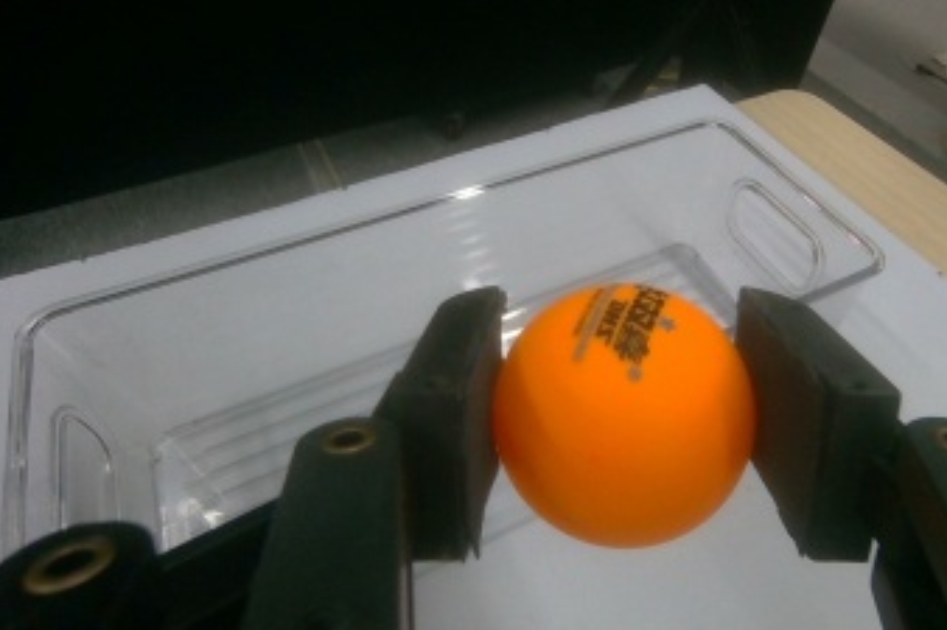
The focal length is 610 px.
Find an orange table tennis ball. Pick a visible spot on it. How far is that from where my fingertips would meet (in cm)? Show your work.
Where the fingertips would meet: at (612, 340), depth ≈ 11.2 cm
Orange table tennis ball: at (620, 407), depth ≈ 6.9 cm
Ahead = object depth - fingertip depth = 6.9 - 11.2 = -4.3 cm
Right of the fingertips ≈ -0.3 cm
Down from the fingertips ≈ 0.4 cm
Distance = √(ahead² + right² + down²) = √((-4.3)² + (-0.3)² + 0.4²) = 4.3 cm
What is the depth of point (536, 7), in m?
1.19
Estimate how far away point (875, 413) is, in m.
0.07
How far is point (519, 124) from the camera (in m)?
1.51
